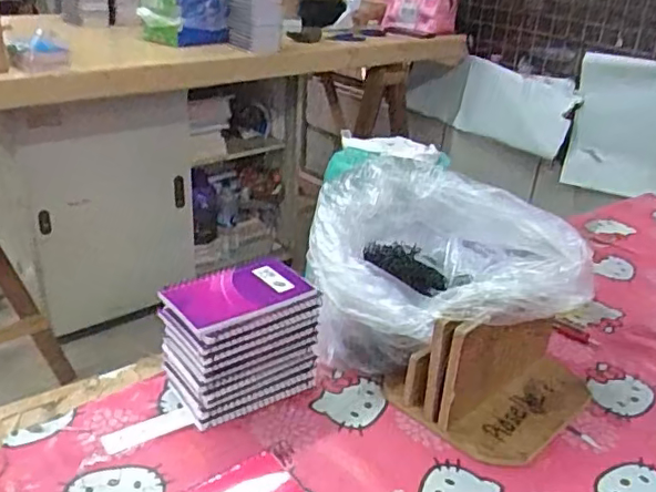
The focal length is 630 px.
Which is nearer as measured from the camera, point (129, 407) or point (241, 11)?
point (129, 407)

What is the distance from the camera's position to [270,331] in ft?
1.980

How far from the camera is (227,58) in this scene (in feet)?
5.338

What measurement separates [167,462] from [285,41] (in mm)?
1465

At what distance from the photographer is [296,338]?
2.065ft

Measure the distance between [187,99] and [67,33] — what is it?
1.375 feet

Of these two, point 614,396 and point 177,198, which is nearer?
point 614,396

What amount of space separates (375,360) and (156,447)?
23.8 cm

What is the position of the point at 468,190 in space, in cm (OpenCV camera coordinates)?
(15.5, -6.2, 69.9)

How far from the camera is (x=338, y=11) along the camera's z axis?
2.137 metres

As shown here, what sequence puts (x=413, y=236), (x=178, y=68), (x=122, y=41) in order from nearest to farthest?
(x=413, y=236) < (x=178, y=68) < (x=122, y=41)

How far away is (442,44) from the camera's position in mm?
2077

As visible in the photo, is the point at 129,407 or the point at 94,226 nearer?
the point at 129,407

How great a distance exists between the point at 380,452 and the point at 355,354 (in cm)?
12.9

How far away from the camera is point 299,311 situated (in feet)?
2.004

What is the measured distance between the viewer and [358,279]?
63.7cm

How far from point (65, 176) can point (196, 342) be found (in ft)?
4.482

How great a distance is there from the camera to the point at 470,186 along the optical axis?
0.701 meters

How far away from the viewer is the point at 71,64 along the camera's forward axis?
1379 mm

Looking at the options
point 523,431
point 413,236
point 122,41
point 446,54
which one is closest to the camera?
point 523,431

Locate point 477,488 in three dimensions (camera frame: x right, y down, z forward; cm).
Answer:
(13.1, 21.3, 55.6)

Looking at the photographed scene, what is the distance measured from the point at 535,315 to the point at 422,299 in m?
0.113

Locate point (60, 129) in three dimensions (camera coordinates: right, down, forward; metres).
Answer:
(-0.664, -0.290, 1.565)
